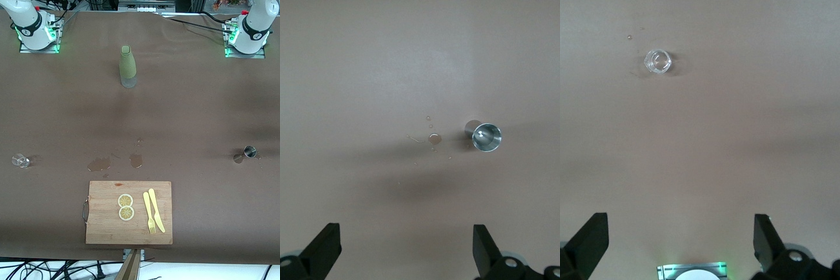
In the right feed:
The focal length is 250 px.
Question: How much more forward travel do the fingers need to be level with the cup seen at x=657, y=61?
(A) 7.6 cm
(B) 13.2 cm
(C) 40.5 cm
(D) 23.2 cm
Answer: (C) 40.5 cm

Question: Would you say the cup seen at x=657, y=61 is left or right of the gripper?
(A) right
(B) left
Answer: (B) left

